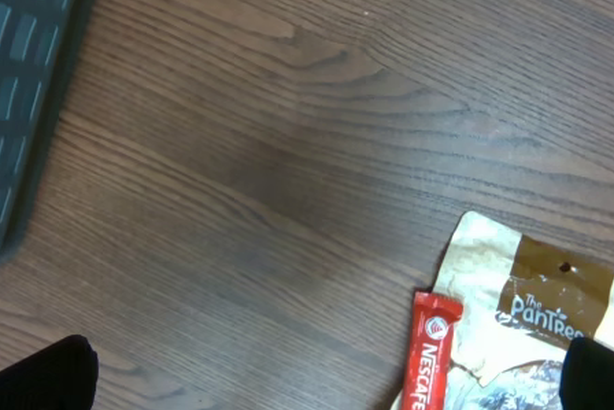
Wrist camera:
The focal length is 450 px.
Looking down the gripper's axis, how far ahead of the tips is the red Nescafe stick at (x=436, y=310)? Answer in millimetres. No need to be exact. Tell me briefly.
174 mm in the pointing direction.
Where does the red Nescafe stick at (x=436, y=310) sit laterally compared with the fingertips? Answer in millimetres. No need to be exact. Tell me briefly.
About 78 mm right, I think.
